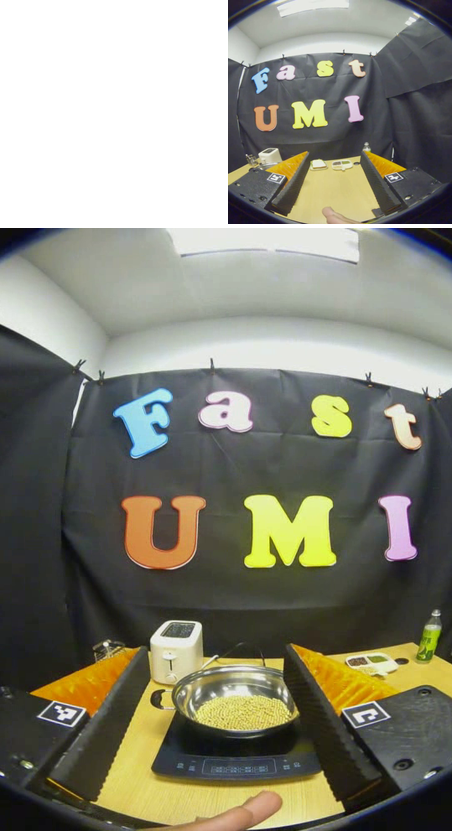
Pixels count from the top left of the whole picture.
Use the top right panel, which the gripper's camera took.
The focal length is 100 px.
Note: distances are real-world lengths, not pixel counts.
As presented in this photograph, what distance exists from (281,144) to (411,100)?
1.375 m

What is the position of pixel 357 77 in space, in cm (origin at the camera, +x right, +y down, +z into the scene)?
(22.0, -48.2, 115.0)

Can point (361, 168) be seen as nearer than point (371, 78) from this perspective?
Yes

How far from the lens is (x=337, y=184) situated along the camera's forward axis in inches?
17.86

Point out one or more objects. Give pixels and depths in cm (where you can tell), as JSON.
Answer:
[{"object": "wire caddy", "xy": [251, 159]}, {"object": "divided snack dish", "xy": [342, 164], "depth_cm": 70.4}, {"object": "sandwich plate", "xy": [319, 164], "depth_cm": 68.7}]

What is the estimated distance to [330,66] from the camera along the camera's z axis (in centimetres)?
114.3

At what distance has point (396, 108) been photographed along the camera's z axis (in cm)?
95.2

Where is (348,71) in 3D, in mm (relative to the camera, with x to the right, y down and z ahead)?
(113, -576, 1149)

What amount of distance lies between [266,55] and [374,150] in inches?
92.76

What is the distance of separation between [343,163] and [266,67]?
151.7 centimetres

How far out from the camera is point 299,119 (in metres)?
0.982

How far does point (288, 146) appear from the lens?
889mm

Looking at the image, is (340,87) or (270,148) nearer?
(270,148)

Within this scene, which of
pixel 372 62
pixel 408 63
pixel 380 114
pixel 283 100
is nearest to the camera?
pixel 408 63

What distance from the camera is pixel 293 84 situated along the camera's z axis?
1.026 m

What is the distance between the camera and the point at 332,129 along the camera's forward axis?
3.304 feet

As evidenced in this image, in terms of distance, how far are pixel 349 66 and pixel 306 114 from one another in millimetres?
842

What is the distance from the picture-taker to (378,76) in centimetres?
114.8
